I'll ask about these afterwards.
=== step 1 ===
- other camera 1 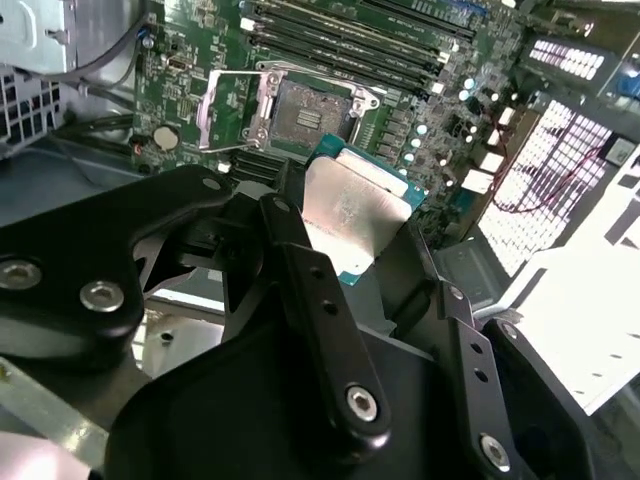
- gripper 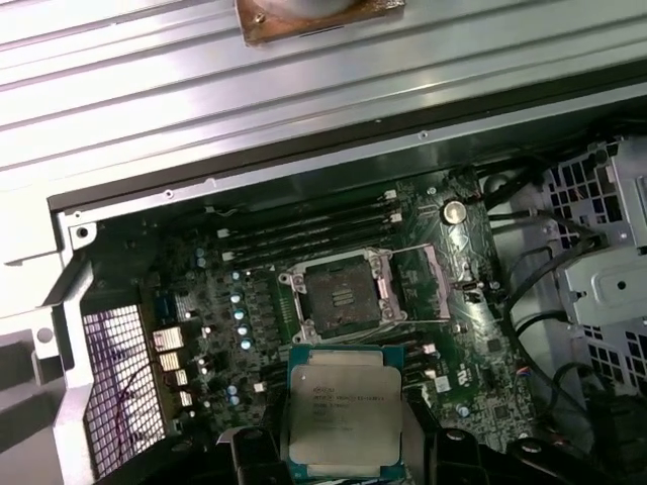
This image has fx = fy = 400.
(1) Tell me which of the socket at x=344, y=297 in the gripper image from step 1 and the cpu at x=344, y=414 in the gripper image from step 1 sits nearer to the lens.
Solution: The cpu.
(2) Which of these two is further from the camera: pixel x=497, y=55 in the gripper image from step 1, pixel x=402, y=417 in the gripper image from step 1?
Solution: Pixel x=497, y=55 in the gripper image from step 1 is further.
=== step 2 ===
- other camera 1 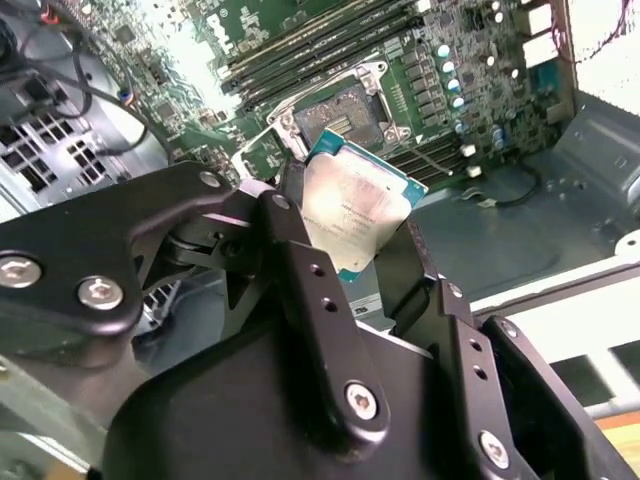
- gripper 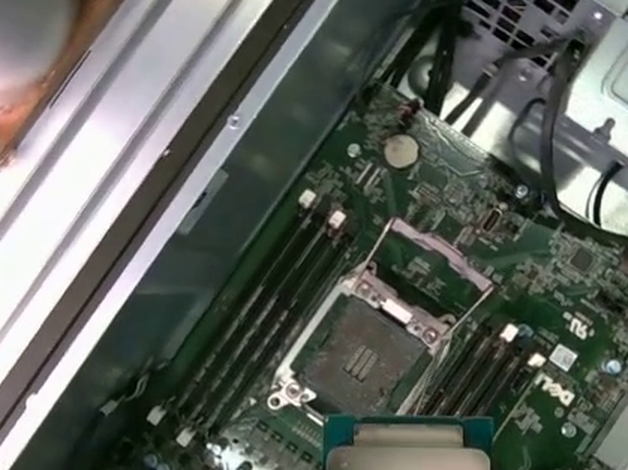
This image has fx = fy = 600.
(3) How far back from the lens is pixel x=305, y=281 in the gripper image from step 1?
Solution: Around 35.6 cm.
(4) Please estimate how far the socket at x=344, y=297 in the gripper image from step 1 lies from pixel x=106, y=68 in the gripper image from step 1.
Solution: Looks like 32.0 cm.
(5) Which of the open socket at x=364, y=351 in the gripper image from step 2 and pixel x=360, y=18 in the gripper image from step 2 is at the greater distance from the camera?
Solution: The open socket at x=364, y=351 in the gripper image from step 2 is the more distant one.
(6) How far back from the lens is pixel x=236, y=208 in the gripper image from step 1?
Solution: Close to 34.5 cm.
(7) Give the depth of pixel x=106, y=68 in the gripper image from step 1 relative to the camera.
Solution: It's 38.8 cm away.
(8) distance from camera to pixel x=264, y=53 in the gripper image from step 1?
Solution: That's 38.7 cm.
